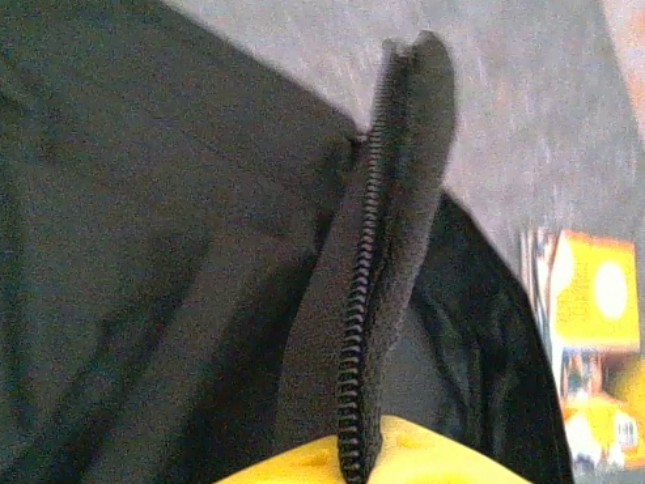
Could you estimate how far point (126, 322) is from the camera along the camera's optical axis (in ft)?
0.941

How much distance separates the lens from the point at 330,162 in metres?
0.379

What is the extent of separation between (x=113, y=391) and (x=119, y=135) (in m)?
0.150

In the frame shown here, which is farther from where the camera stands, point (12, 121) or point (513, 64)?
point (513, 64)

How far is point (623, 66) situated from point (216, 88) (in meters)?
0.500

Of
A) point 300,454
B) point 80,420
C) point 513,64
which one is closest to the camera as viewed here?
point 300,454

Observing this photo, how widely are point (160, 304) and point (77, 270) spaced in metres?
0.046

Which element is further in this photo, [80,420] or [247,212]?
[247,212]

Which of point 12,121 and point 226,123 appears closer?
point 12,121

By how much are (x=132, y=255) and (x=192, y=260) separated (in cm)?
3.3

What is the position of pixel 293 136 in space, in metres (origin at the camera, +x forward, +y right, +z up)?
(0.373, -0.020, 0.075)

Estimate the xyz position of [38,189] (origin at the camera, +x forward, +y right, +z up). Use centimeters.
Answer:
(28.9, -15.4, 2.9)

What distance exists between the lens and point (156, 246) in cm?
30.5

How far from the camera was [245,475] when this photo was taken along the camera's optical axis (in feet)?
0.240

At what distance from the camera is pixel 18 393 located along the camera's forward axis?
25.9 cm

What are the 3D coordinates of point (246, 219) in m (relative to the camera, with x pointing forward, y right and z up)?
(0.335, -0.048, 0.015)

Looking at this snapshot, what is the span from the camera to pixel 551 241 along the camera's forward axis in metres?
0.474

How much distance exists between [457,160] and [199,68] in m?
0.231

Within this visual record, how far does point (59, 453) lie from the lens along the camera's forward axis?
0.258 metres

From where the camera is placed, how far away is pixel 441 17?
18.71 inches

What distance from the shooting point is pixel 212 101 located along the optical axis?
0.355m

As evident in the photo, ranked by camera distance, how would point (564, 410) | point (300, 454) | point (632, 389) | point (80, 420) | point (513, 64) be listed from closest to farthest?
point (300, 454), point (632, 389), point (80, 420), point (564, 410), point (513, 64)

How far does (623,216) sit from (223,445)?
49.0 cm
